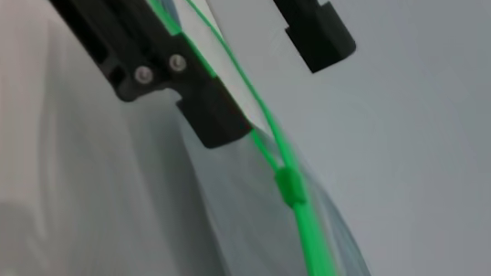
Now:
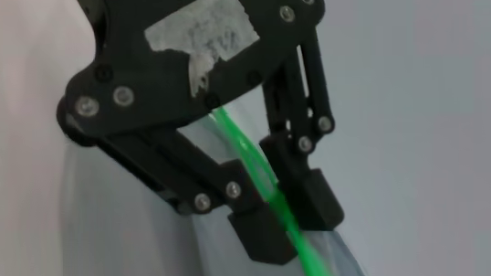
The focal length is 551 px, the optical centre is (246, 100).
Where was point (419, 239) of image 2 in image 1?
[411, 182]
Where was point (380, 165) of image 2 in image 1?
[370, 112]
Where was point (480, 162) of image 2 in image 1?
[470, 100]
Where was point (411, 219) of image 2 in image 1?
[402, 163]
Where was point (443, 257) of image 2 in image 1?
[435, 197]
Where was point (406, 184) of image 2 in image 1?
[397, 128]
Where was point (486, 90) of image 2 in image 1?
[476, 29]
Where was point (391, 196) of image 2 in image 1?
[383, 142]
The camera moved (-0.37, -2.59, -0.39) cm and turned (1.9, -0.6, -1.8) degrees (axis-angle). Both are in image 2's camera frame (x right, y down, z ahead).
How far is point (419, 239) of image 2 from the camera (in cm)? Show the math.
Match in image 1: (411, 182)
Lens distortion: small
Corrected for the turn = (411, 182) rotated by (-1.9, 0.6, 1.8) degrees = (415, 206)
Shift in y = 206 − 239 = -33 px
Pixels from centre = 206 − 100 = 106 px
Depth = (focal length × move down − pixels from centre × move ahead) ÷ shift = (551 × (-2.59) − 106 × (-0.39)) ÷ (-33) = (-1427.09 − (-41.34)) ÷ (-33) = -1385.75 ÷ (-33) = 42.0 cm
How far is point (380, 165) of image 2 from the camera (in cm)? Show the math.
Match in image 1: (370, 112)
Lens distortion: small
Corrected for the turn = (370, 112) rotated by (-1.9, 0.6, 1.8) degrees = (376, 134)
Shift in y = 134 − 165 = -31 px
Pixels from centre = 134 − 100 = 34 px
Depth = (focal length × move down − pixels from centre × move ahead) ÷ shift = (551 × (-2.59) − 34 × (-0.39)) ÷ (-31) = (-1427.09 − (-13.26)) ÷ (-31) = -1413.83 ÷ (-31) = 45.6 cm
